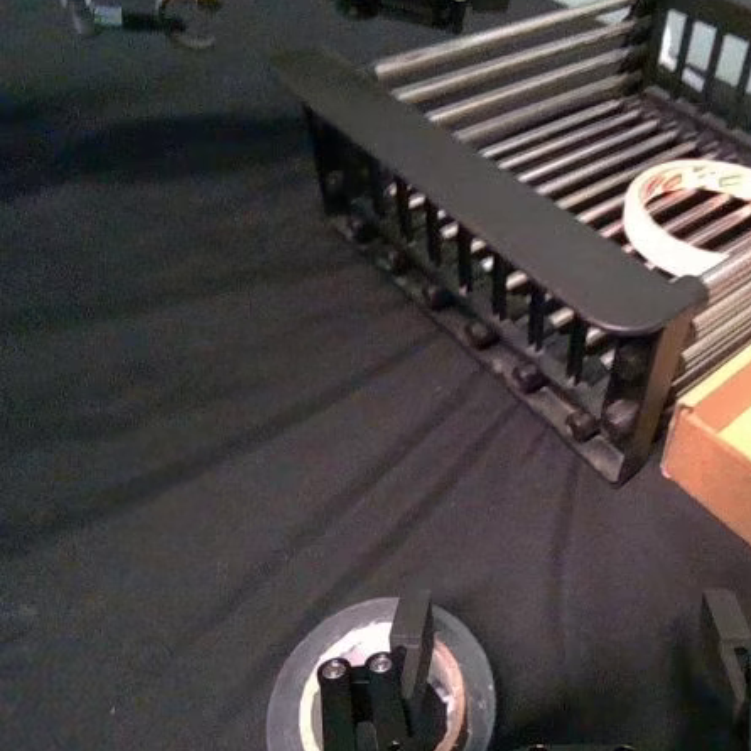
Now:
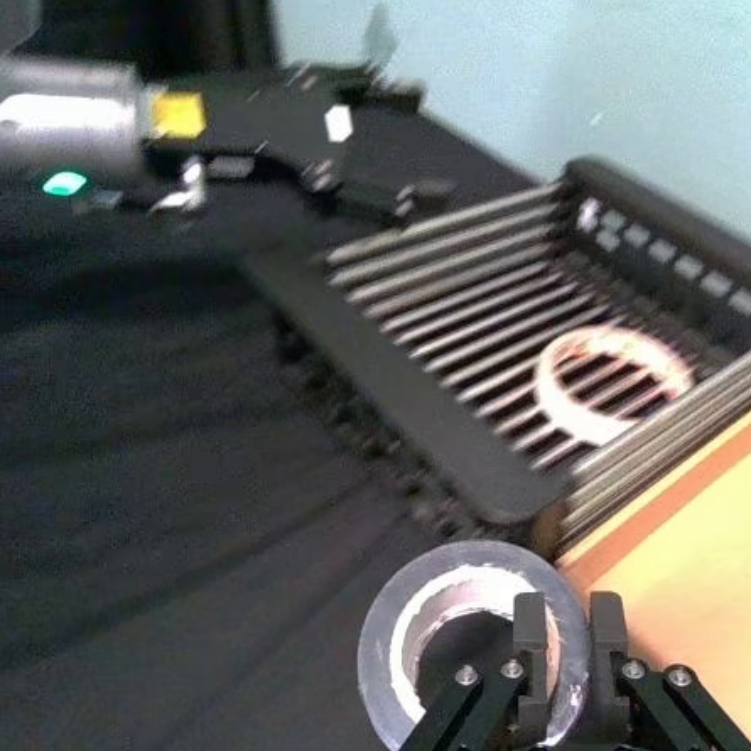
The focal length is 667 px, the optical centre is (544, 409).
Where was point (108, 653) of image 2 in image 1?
[153, 523]
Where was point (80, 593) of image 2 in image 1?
[117, 459]
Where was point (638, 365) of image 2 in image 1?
[744, 200]
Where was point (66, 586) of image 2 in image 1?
[102, 453]
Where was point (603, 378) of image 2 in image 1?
[703, 217]
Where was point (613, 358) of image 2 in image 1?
[713, 193]
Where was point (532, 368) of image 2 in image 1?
[618, 207]
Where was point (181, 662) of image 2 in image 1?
[235, 532]
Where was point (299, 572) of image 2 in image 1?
[364, 434]
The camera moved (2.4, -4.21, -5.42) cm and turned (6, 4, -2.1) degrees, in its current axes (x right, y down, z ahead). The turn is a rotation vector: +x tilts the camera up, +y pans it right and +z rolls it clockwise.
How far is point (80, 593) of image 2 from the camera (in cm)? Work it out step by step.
Same point in image 1: (117, 459)
Lens distortion: small
Corrected for the turn = (117, 459) rotated by (-6, -4, 2.1) degrees = (39, 517)
Shift in y = 517 − 593 = -76 px
Pixels from centre = 517 − 409 = 108 px
Depth = (focal length × move down − pixels from centre × move ahead) / shift = (667 × (-4.21) − 108 × (-5.42)) / (-76) = (-2808.07 − (-585.36)) / (-76) = -2222.71 / (-76) = 29.2 cm
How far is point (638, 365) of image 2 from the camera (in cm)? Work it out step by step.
Same point in image 1: (744, 200)
Lens distortion: small
Corrected for the turn = (744, 200) rotated by (-6, -4, 2.1) degrees = (696, 284)
Shift in y = 284 − 365 = -81 px
Pixels from centre = 284 − 409 = -125 px
Depth = (focal length × move down − pixels from centre × move ahead) / shift = (667 × (-4.21) − (-125) × (-5.42)) / (-81) = (-2808.07 − 677.5) / (-81) = -3485.57 / (-81) = 43.0 cm
